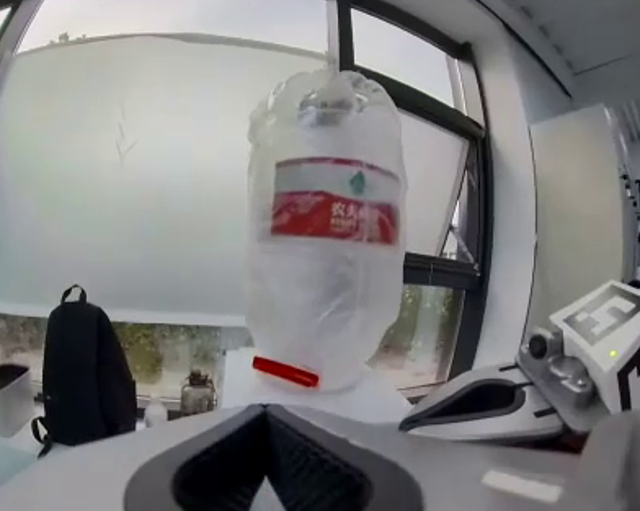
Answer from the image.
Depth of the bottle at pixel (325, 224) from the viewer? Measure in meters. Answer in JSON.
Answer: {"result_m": 0.303}
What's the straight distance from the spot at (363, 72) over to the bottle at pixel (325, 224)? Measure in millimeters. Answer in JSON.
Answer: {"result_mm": 1078}
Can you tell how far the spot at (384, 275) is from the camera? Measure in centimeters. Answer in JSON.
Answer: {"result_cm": 33.8}
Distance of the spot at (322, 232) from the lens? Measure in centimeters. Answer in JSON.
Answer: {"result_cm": 30.2}
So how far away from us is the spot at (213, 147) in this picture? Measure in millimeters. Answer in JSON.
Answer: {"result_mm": 857}
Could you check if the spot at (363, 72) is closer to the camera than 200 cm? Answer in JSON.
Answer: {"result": true}
